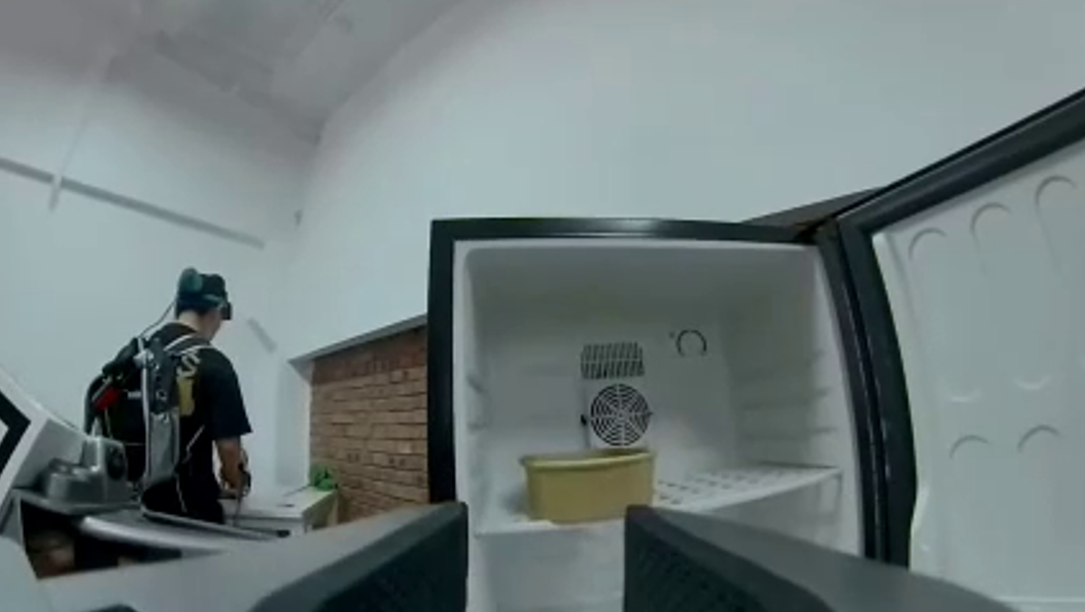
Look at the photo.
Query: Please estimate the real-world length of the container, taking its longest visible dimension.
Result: The overall length of the container works out to 10.4 centimetres.
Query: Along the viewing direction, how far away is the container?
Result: Relative to the camera, the container sits at a depth of 29.5 centimetres.
